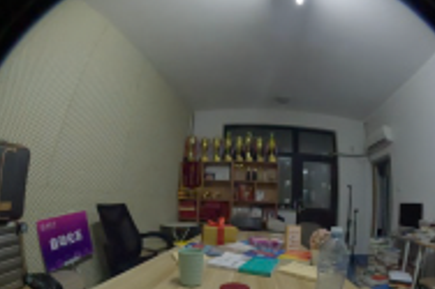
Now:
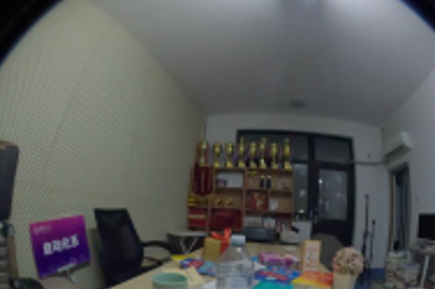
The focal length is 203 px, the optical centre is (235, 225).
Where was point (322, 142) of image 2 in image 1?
[306, 135]
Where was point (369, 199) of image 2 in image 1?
[351, 190]
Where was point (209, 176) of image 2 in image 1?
[198, 170]
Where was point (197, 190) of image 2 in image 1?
[187, 184]
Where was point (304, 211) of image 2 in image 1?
[289, 201]
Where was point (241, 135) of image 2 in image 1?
[228, 130]
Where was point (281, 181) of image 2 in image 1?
[266, 173]
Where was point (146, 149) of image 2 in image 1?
[140, 146]
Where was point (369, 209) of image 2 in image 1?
[351, 198]
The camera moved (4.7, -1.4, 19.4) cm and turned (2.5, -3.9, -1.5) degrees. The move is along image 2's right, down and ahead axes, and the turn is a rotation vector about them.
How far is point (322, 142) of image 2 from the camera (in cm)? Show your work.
Match in image 1: (306, 135)
Lens distortion: too large to triangulate
Estimated depth ≈ 341.5 cm
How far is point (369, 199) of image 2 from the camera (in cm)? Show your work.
Match in image 1: (351, 190)
Lens distortion: too large to triangulate
Estimated depth ≈ 330.7 cm
